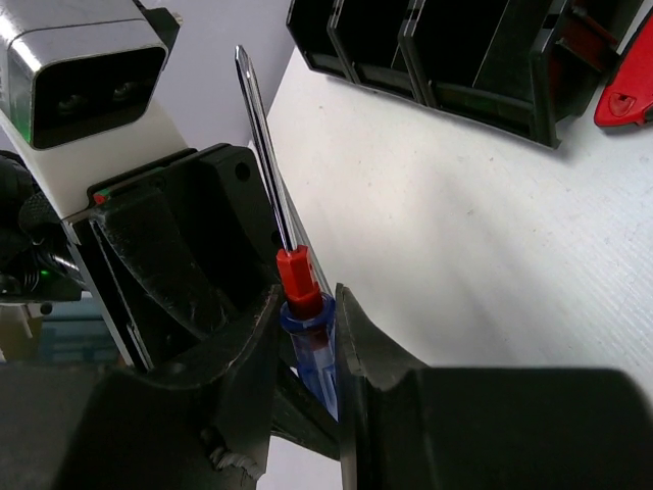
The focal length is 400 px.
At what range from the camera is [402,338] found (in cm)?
38.6

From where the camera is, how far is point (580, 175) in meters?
0.259

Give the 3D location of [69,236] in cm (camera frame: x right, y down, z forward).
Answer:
(-9.4, -0.5, 14.5)

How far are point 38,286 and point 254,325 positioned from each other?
200 mm

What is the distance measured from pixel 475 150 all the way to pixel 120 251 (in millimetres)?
289

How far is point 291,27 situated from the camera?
48.0 cm

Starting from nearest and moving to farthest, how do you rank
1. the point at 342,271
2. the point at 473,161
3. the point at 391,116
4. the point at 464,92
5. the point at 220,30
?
the point at 464,92 → the point at 473,161 → the point at 391,116 → the point at 342,271 → the point at 220,30

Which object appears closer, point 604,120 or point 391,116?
point 604,120

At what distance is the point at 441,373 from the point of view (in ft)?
0.112

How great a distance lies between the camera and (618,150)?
241 millimetres

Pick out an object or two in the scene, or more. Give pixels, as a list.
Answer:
- steel shaft [260, 143]

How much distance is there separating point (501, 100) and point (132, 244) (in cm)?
24.3

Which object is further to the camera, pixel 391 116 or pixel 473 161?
pixel 391 116

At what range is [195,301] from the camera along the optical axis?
14.6cm

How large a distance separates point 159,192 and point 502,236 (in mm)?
253

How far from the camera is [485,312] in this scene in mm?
312

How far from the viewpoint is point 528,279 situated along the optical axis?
11.19 inches

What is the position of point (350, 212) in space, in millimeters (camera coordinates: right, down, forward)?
(28, -45, 476)
